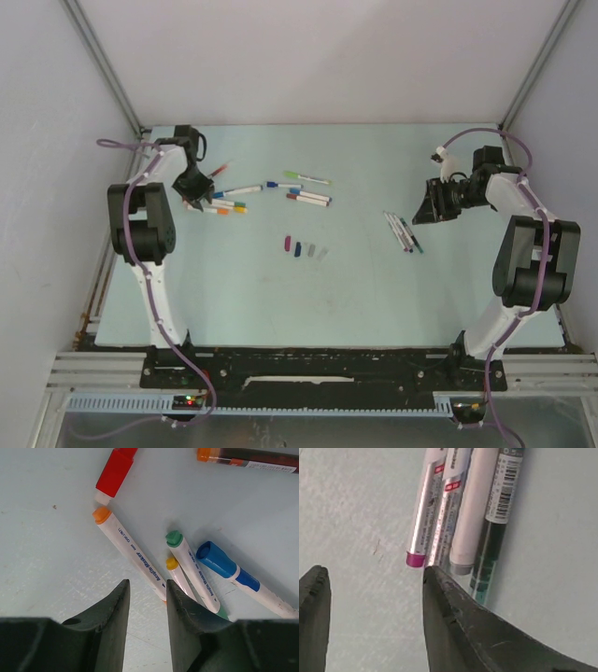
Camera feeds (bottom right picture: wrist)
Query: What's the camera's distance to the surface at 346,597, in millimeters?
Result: roughly 272 millimeters
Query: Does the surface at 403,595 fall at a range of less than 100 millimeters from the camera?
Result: no
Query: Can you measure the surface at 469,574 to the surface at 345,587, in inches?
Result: roughly 3.1 inches
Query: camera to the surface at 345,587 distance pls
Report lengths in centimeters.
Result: roughly 27.1 centimeters
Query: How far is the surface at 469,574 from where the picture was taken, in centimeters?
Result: roughly 23.4 centimeters
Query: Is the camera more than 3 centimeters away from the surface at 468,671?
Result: yes
